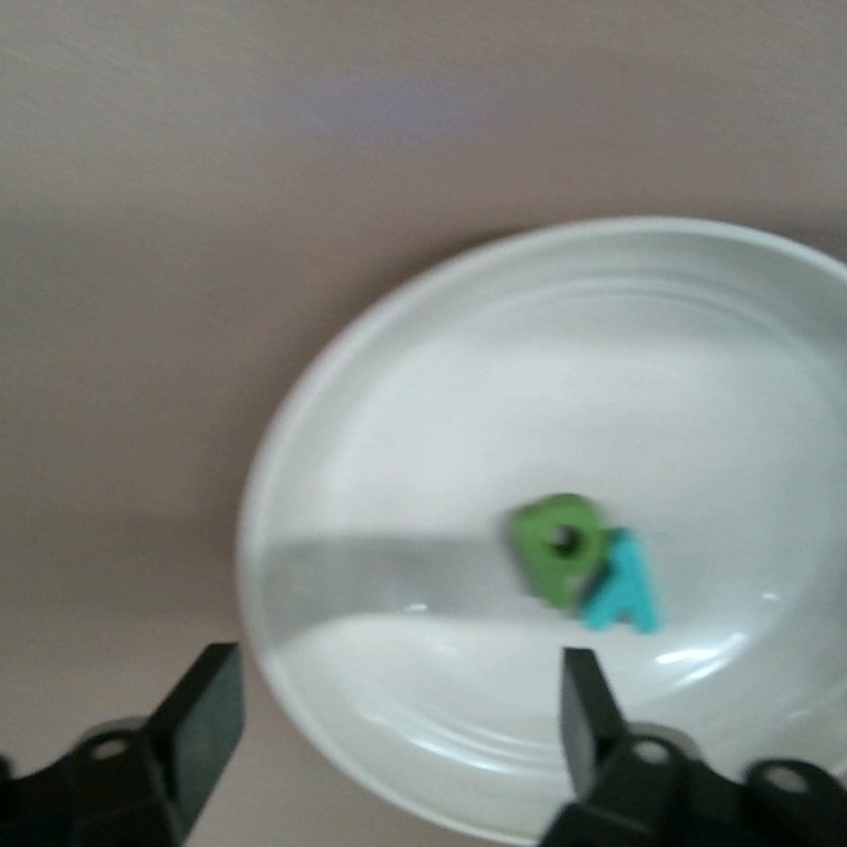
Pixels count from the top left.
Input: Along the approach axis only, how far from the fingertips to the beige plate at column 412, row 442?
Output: roughly 29 mm
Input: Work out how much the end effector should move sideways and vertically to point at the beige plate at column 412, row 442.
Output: right 0 mm / up 52 mm
